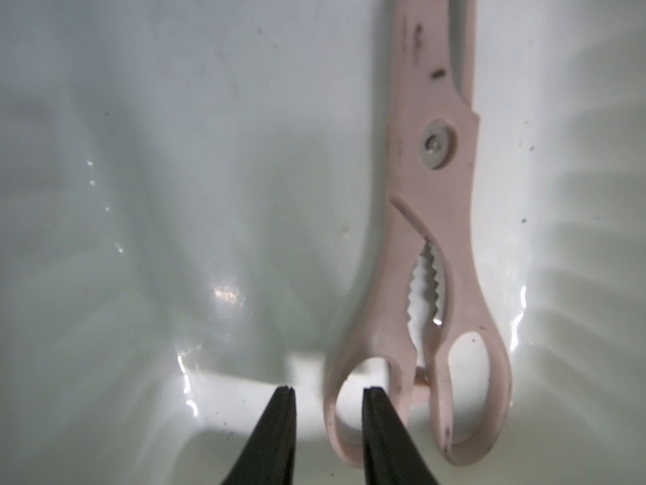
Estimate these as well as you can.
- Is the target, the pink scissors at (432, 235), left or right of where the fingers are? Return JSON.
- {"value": "right"}
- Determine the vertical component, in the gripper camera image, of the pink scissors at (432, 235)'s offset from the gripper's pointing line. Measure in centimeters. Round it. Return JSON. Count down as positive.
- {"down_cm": -5}
